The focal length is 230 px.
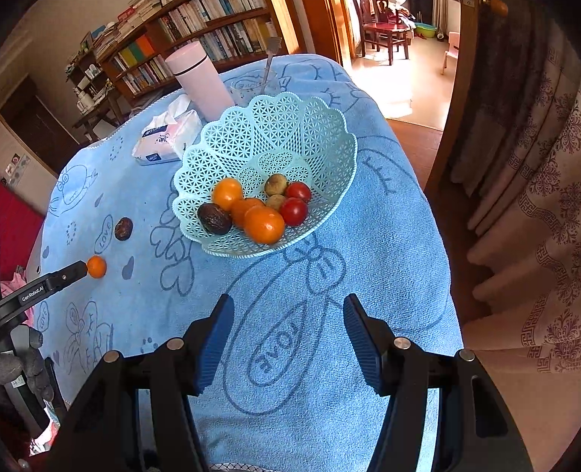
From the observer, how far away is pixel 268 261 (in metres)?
0.242

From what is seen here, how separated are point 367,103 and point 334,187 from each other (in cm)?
16.6

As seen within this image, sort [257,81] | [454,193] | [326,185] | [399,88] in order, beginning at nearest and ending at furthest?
[326,185] < [257,81] < [454,193] < [399,88]

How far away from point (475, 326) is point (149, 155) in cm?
100.8

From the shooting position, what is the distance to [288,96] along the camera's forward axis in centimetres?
25.5

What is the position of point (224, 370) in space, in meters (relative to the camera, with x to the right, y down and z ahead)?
(-0.067, 0.138, 0.203)

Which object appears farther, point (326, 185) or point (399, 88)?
point (399, 88)

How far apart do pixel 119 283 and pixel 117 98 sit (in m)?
2.179

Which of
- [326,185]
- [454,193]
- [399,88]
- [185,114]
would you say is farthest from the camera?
[399,88]

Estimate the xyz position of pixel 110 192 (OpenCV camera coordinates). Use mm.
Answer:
(-391, -98, 386)

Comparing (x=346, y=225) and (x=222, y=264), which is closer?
(x=346, y=225)

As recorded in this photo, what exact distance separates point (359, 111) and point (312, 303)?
260mm

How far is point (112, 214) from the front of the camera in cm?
35.3

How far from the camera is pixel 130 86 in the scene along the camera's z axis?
4.370 feet

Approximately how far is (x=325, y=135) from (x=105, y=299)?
1.345 feet

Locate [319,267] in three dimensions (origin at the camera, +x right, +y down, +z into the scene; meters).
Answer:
(0.027, 0.030, 0.218)

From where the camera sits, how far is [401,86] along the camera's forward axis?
4.937 ft

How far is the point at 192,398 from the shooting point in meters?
0.189

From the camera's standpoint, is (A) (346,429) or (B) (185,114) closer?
(A) (346,429)

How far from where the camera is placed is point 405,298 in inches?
6.74

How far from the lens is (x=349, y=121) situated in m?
0.282

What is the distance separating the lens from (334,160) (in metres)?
0.243

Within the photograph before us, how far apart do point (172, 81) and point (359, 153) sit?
5.492 ft
